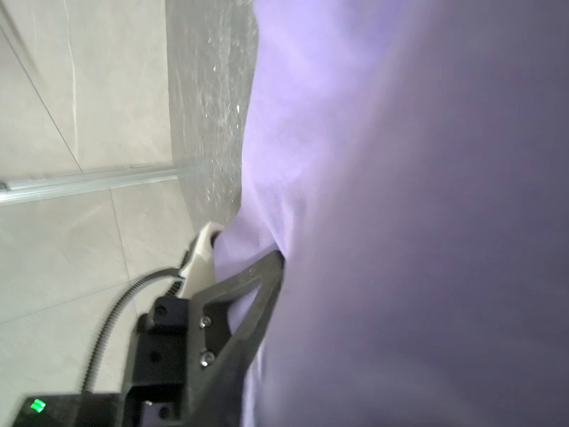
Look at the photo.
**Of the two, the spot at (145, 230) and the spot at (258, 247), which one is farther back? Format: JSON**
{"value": "spot at (145, 230)"}

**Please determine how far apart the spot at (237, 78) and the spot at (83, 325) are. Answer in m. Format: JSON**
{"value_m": 0.645}

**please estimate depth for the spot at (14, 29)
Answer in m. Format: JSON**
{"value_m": 0.371}

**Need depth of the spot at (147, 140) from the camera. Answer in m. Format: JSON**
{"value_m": 0.649}

